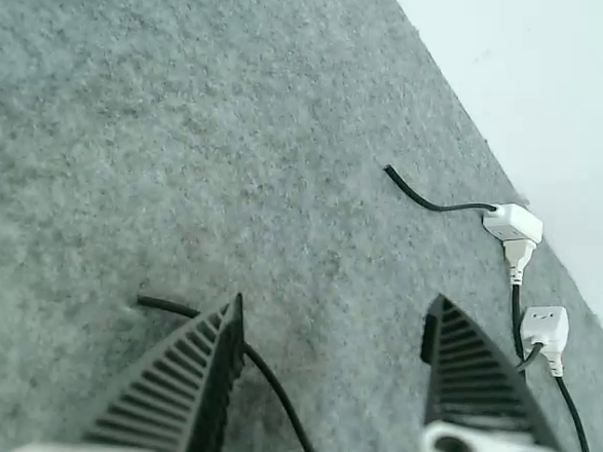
Input: Any idea how far the surface at [133, 12] is from the surface at [186, 130]? I need it in metres.
Output: 0.050 m
Input: Is the distance from the camera to the surface at [39, 154] smaller than the distance from the camera to the surface at [186, 130]?
Output: yes
Input: how far between the surface at [90, 1] and the surface at [39, 154]
I need it in metres.
Output: 0.066 m
Input: Need to know if the surface at [119, 99] is further from the camera than the surface at [199, 68].
Output: no
Input: Quick check: how far is the surface at [199, 68] from the surface at [119, 99]? I need it in metres.
Output: 0.042 m
Input: How far into the scene is the surface at [250, 161], counting from the camera? I need it in metres.
Output: 0.203 m
Input: Estimate depth: the surface at [90, 1]. I need it in metres.
Output: 0.172 m
